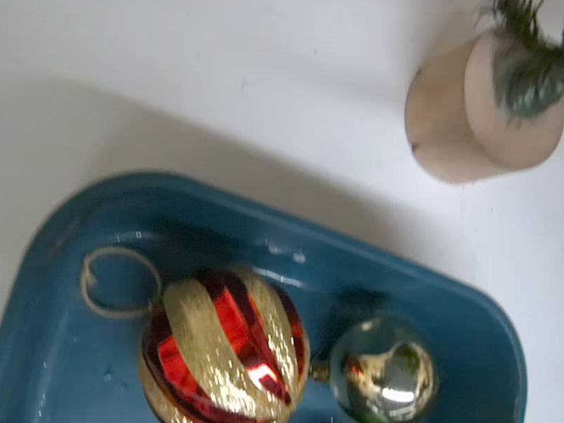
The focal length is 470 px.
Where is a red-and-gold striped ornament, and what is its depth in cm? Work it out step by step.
Pixel: (222, 369)
Edge pixels: (150, 320), (299, 397)
Size in the image = √((299 - 150)² + (397 - 320)²) = 168 px
True size ≈ 6.8 cm
Depth = focal length · true size / size in the image = 470 · 6.8 / 168 = 19.0 cm
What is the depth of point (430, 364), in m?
0.240
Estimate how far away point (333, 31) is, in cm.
27.4
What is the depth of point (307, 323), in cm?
26.6
